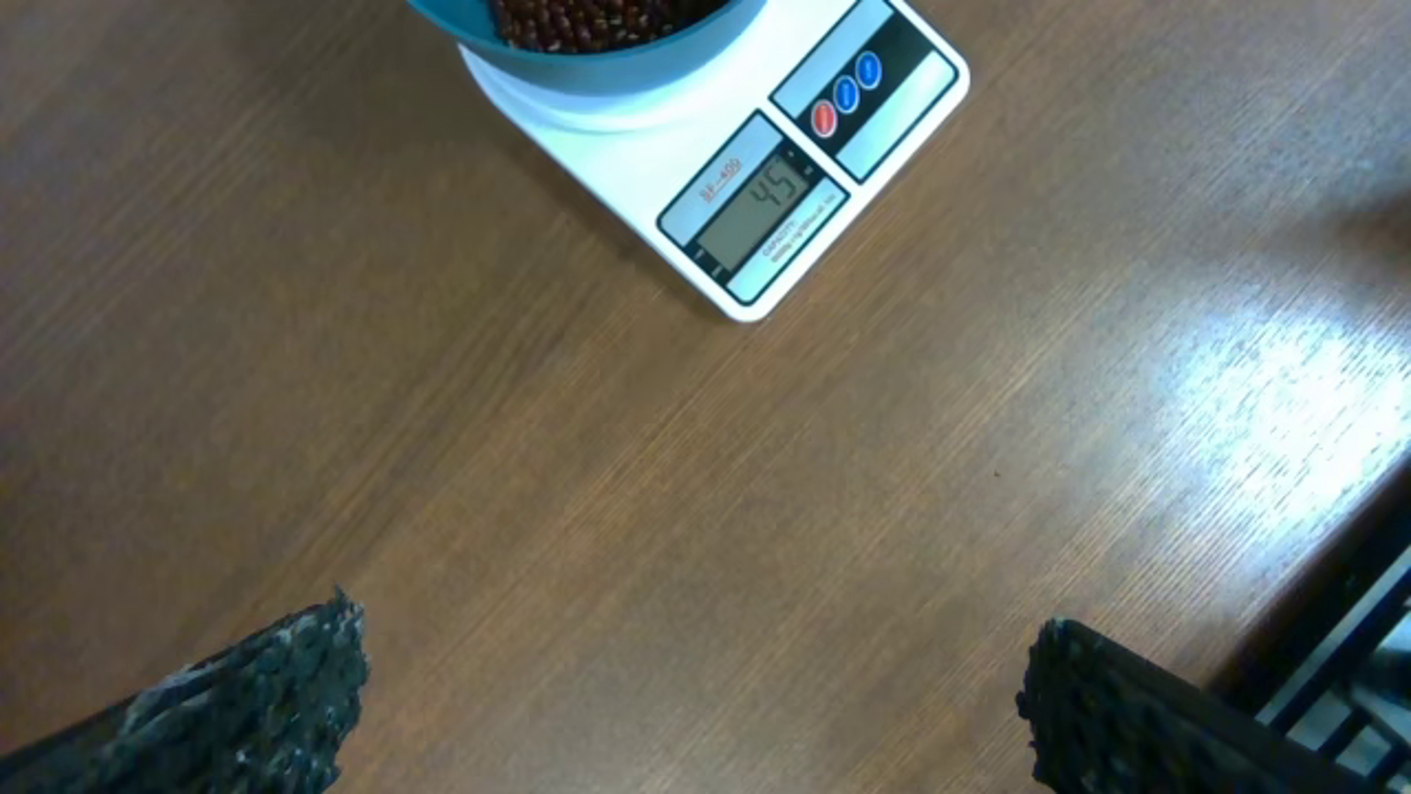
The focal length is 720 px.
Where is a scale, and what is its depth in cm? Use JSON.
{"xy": [741, 157], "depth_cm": 30.9}
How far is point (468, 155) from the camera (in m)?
0.336
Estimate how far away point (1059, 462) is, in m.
0.316
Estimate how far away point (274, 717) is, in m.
0.076
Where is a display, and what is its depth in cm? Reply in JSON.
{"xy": [777, 188], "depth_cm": 31.1}
